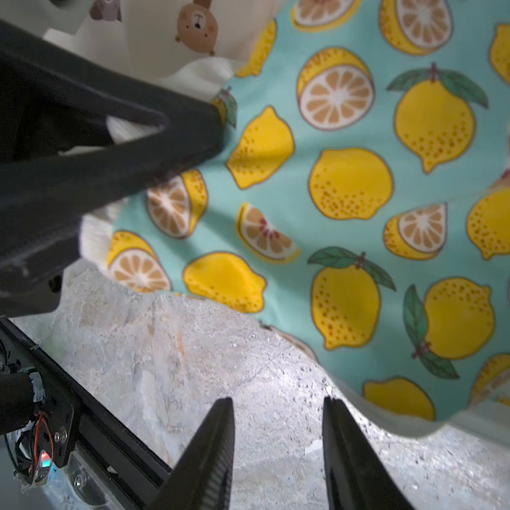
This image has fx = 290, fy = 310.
1. Does the end effector have to travel left to line up with the lemon fabric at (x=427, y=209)?
No.
2. Checking: how far is the lemon fabric from my camera right now? Don't use digits.
Eighty-eight millimetres.
